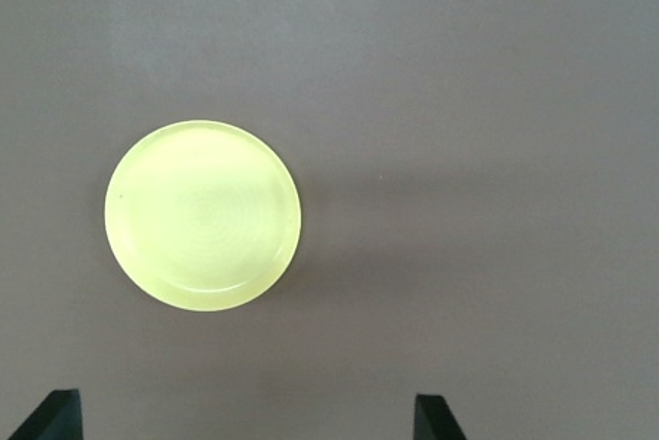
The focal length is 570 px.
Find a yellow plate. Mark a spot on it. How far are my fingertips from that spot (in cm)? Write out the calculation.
Where the fingertips would meet: pixel (252, 405), depth ≈ 16.4 cm
Yellow plate: pixel (200, 200), depth ≈ 54.4 cm
Forward = object depth - fingertip depth = 54.4 - 16.4 = 38.0 cm
Right of the fingertips ≈ -7.5 cm
Down from the fingertips ≈ -5.8 cm
Straight-line distance = √(forward² + right² + down²) = √(38.0² + (-7.5)² + (-5.8)²) = 39.2 cm
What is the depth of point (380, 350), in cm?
57.6
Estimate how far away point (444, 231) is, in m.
0.55
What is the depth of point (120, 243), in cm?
54.2
